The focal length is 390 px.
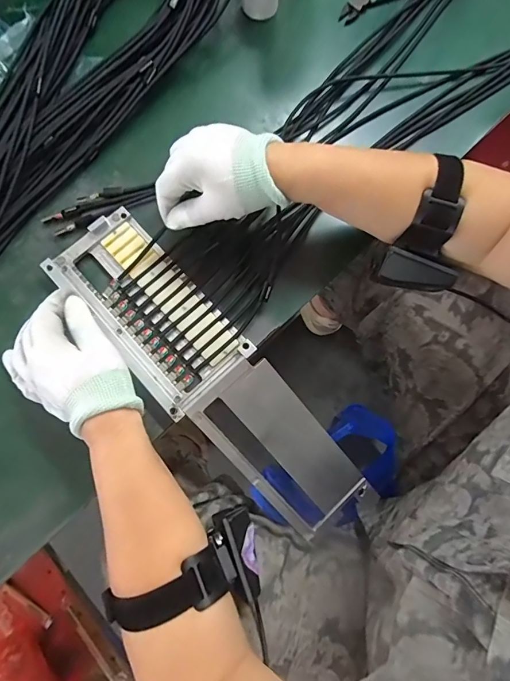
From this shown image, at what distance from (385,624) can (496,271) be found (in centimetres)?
29.5

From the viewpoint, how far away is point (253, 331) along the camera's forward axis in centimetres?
38.3

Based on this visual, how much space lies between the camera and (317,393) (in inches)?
44.35

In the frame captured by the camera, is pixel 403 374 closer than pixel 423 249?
No

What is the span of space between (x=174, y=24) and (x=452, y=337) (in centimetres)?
43.9

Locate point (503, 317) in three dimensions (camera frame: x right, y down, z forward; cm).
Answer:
(24.0, -2.2, 38.0)

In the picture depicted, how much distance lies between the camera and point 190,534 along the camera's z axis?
300 millimetres

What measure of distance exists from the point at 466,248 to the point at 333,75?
240mm

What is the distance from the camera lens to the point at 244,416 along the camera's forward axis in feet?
1.209

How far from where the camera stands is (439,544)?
0.837ft

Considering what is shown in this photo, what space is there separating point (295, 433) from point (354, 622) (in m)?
0.207

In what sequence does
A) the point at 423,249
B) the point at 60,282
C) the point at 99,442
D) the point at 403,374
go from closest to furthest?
the point at 99,442
the point at 423,249
the point at 60,282
the point at 403,374

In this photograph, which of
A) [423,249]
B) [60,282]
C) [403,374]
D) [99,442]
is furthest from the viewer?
[403,374]

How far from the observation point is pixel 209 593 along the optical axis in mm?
284

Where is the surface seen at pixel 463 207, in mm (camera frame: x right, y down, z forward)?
(169, -107, 319)

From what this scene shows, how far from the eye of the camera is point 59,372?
309 mm

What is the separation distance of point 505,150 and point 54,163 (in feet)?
2.042

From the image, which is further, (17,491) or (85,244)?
(85,244)

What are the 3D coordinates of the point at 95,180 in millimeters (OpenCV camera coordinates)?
(-168, -168, 413)

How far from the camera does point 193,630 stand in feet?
0.949

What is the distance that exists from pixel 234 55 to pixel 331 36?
0.385 ft

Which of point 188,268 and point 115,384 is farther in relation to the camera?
point 188,268

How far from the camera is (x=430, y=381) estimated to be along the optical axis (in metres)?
0.417
